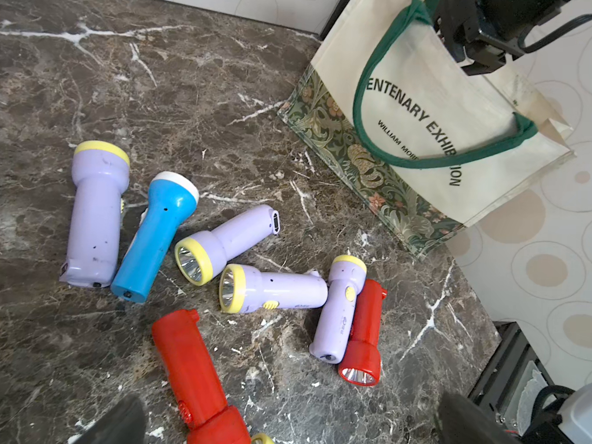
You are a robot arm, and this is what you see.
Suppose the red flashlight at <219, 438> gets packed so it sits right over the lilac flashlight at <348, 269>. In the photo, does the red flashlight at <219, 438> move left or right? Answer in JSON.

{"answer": "right"}

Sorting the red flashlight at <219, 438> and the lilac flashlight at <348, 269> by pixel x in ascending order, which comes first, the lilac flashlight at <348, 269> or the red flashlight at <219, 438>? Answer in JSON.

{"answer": "the red flashlight"}

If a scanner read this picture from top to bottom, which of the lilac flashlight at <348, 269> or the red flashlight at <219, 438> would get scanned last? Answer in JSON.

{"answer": "the red flashlight"}

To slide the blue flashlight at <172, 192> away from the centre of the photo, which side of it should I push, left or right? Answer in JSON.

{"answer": "right"}

